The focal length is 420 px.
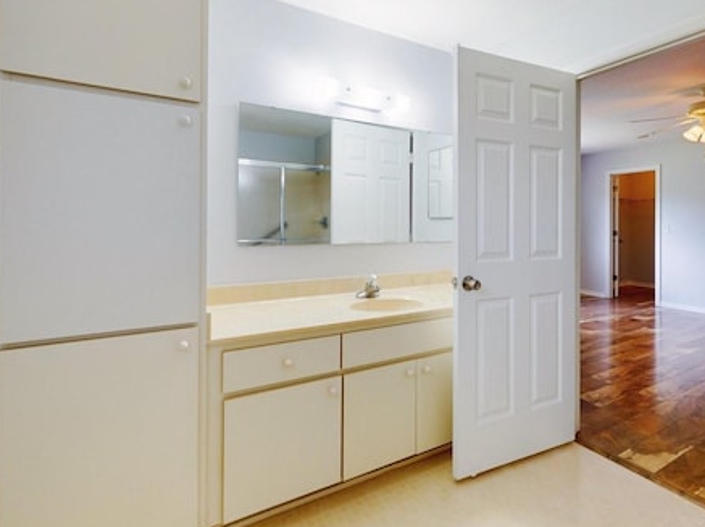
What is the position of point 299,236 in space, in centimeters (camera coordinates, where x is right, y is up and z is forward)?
(-27, 16, 233)

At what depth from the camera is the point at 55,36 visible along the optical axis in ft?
4.24

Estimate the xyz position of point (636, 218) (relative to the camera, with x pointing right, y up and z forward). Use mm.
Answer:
(5378, 858, 7363)

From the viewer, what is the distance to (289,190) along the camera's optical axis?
2298 mm

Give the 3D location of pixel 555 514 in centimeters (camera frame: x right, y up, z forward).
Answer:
(84, -102, 174)

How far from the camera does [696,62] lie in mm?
2619

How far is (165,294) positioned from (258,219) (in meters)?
0.84

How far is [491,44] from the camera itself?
2.51m

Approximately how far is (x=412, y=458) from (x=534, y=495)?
55 cm

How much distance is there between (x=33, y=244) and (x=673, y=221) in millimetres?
6680

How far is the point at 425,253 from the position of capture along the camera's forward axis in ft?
8.91

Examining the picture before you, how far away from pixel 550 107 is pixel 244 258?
68.8 inches

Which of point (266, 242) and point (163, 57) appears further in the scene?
point (266, 242)

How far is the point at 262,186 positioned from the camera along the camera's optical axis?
2238 millimetres

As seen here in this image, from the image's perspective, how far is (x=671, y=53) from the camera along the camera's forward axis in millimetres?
2508

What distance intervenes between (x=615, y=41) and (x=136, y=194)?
86.3 inches

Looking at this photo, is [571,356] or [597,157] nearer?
[571,356]

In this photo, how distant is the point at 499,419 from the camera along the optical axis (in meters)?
2.04

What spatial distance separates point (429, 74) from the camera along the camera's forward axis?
2659 mm

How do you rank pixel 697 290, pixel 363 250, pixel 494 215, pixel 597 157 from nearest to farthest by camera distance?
pixel 494 215, pixel 363 250, pixel 697 290, pixel 597 157

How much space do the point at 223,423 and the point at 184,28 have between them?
1362 millimetres

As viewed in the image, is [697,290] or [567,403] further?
[697,290]

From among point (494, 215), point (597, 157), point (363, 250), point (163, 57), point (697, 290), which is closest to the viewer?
point (163, 57)
